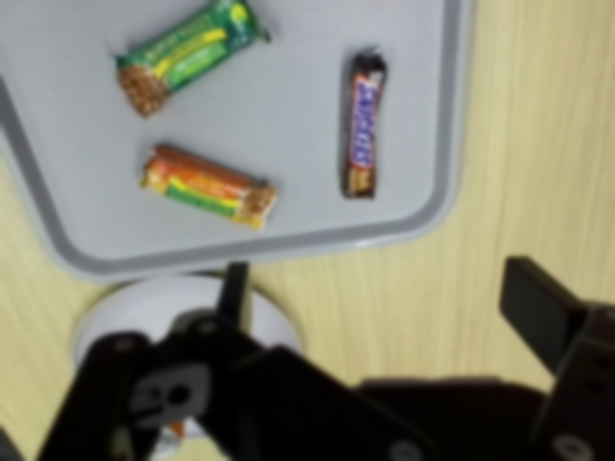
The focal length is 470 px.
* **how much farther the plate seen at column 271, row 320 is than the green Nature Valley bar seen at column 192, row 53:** 0.17 meters
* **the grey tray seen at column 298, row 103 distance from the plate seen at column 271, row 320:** 0.25 meters
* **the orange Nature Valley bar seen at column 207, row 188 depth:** 0.42 meters
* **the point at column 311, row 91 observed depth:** 0.42 meters
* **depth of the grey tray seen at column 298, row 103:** 0.43 meters
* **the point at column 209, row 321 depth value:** 0.12 meters
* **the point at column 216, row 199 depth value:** 0.43 meters
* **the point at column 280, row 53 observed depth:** 0.40 meters
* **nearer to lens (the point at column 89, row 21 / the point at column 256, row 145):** the point at column 89, row 21
